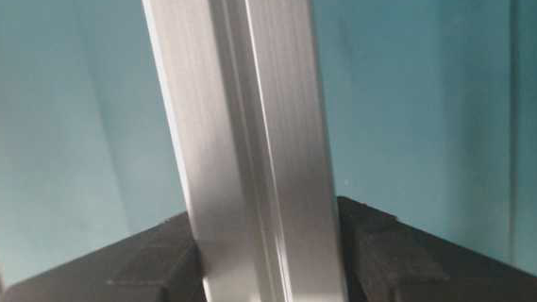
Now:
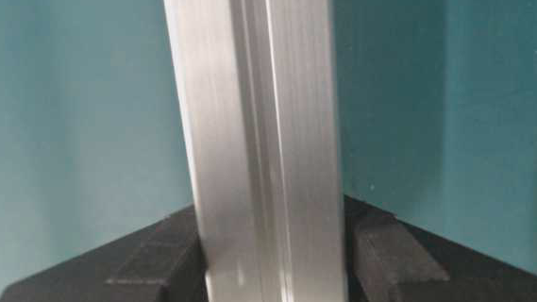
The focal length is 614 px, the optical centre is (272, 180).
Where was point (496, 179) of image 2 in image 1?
[425, 48]
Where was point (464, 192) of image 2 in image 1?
[408, 57]
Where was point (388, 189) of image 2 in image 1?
[365, 57]
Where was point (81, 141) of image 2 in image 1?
hidden
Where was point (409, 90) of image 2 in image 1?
[372, 0]
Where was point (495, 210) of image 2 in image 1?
[426, 67]
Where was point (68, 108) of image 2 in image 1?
hidden
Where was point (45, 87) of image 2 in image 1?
hidden
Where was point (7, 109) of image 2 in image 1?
hidden
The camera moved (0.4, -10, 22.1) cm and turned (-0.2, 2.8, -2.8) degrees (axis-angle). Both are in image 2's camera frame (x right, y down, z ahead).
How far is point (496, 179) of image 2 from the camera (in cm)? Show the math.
Match in image 1: (425, 48)
Lens distortion: small
With the camera's turn undone = (425, 48) rotated by (0.2, -2.8, 2.8) degrees = (400, 54)
Parallax in y = 54 - 179 = -125 px
Pixels from centre = 54 - 180 = -126 px
Depth = (focal length * move down - pixels from centre * move ahead) / parallax = (614 * (-10) - (-126) * 22.1) / (-125) = (-6140 - (-2784.6)) / (-125) = -3355.4 / (-125) = 26.8 cm
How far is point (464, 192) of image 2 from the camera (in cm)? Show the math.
Match in image 1: (408, 57)
Lens distortion: small
With the camera's turn undone = (408, 57) rotated by (0.2, -2.8, 2.8) degrees = (383, 62)
Parallax in y = 62 - 192 = -130 px
Pixels from centre = 62 - 180 = -118 px
Depth = (focal length * move down - pixels from centre * move ahead) / parallax = (614 * (-10) - (-118) * 22.1) / (-130) = (-6140 - (-2607.8)) / (-130) = -3532.2 / (-130) = 27.2 cm
